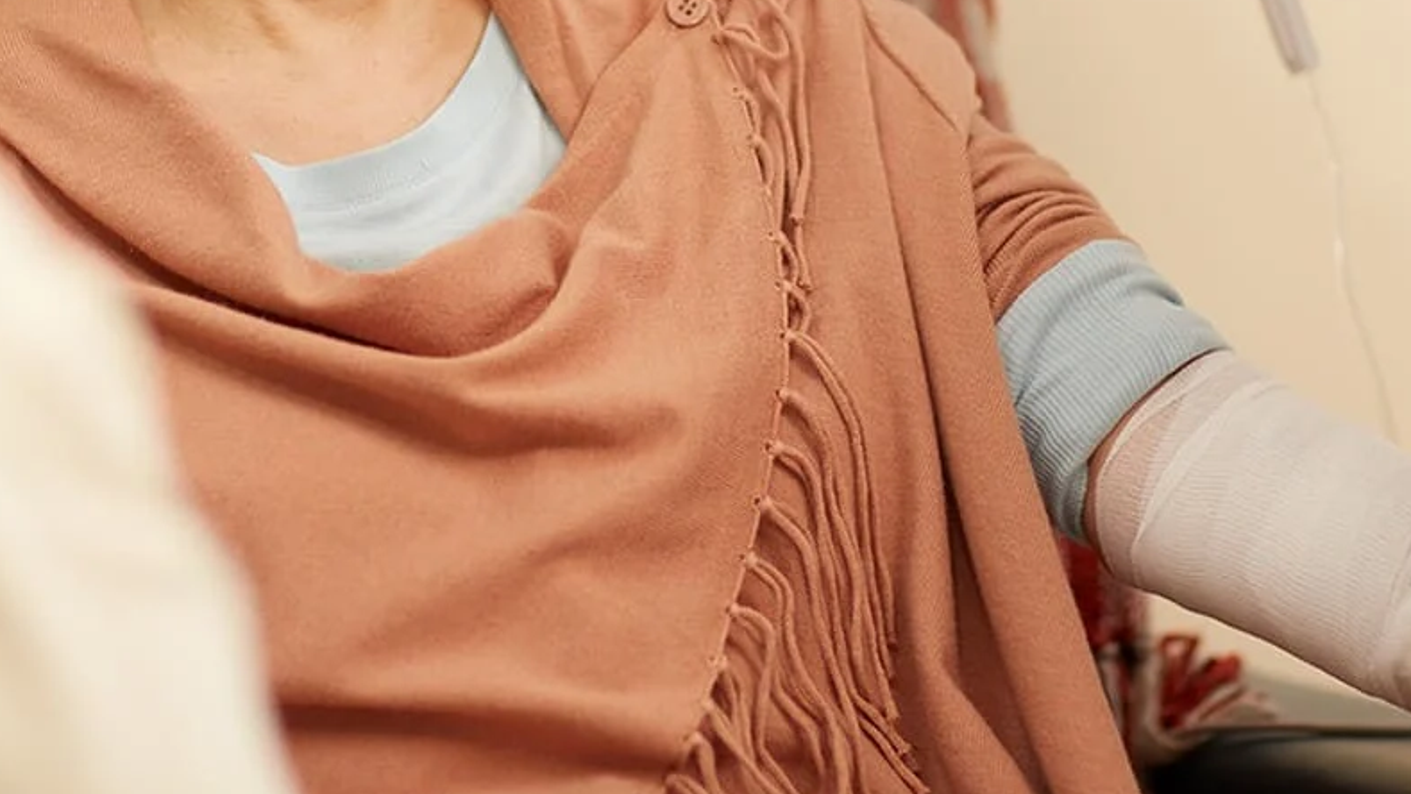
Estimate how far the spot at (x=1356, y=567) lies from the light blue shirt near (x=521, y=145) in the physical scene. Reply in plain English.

Measured point to point, the light blue shirt near (x=521, y=145) and the spot at (x=1356, y=567) are 0.36 m apart.

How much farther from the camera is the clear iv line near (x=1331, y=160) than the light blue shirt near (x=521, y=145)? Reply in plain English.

Measured from the camera, the clear iv line near (x=1331, y=160) sits behind the light blue shirt near (x=521, y=145) by 0.60 m.

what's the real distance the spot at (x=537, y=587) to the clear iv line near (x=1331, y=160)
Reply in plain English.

As the crow flies, the spot at (x=537, y=587) to the clear iv line near (x=1331, y=160) is 0.84 m.

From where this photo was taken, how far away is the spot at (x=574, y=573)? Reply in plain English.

The spot at (x=574, y=573) sits 1.33 m from the camera.

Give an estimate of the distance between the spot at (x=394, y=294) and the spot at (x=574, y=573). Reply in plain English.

A straight line from the spot at (x=394, y=294) to the spot at (x=574, y=573) would be 0.12 m long.

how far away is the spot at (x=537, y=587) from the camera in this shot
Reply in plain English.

Looking through the camera, the spot at (x=537, y=587) is about 1.32 m away.

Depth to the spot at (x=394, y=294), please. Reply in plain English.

The estimated depth of the spot at (x=394, y=294) from the camera is 1.34 m.

